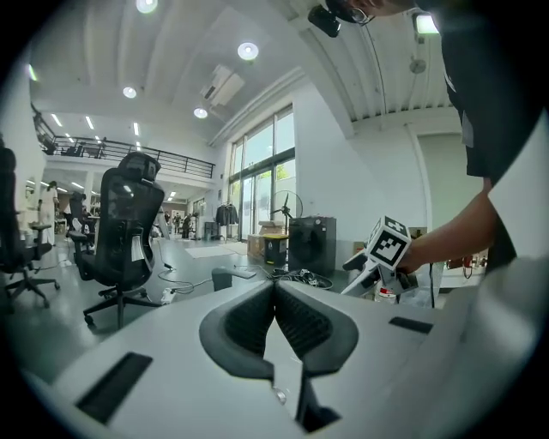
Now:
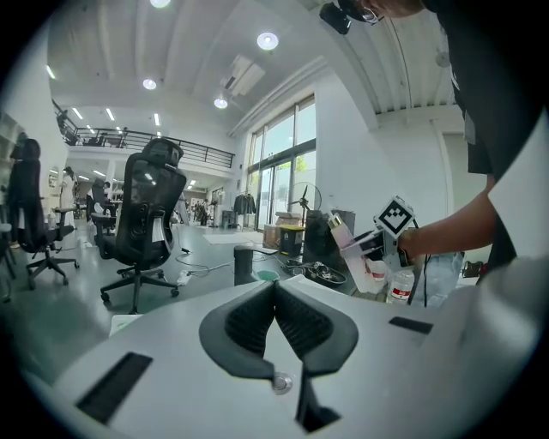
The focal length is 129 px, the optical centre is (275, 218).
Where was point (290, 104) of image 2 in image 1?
[269, 113]
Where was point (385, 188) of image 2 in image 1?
[364, 192]
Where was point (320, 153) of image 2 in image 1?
[299, 161]
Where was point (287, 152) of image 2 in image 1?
[267, 161]
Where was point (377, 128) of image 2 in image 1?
[353, 135]
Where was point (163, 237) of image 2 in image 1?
[143, 256]
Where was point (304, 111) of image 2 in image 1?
[283, 121]
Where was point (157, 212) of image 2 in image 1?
[135, 229]
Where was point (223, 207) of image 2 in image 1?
[205, 219]
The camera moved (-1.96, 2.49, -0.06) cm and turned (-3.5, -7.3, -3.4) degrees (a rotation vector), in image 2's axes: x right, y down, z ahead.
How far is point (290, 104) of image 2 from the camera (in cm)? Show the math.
In image 1: (269, 113)
Lens distortion: too large to triangulate
Depth: about 390.1 cm
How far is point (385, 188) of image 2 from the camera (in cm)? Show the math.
In image 1: (364, 192)
Lens distortion: too large to triangulate
Depth: about 178.9 cm
